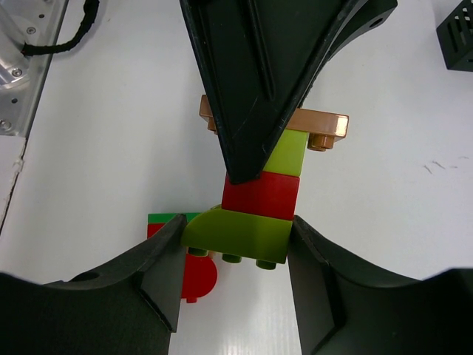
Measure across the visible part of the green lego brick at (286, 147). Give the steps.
True span ≈ 2.0 cm
Endpoints: (281, 173), (290, 129)
Span in the image = sqrt((290 - 281)^2 + (173 - 129)^2) = 45 px
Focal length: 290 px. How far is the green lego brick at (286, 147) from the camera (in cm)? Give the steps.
Depth = focal length * true span / span in the image = 290 * 2.0 / 45 = 12.9 cm
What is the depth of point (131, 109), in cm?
33.6
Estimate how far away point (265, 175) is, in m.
0.125
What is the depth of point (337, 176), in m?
0.338
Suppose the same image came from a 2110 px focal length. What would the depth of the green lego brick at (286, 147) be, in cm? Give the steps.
Depth = focal length * true span / span in the image = 2110 * 2.0 / 45 = 93.8 cm
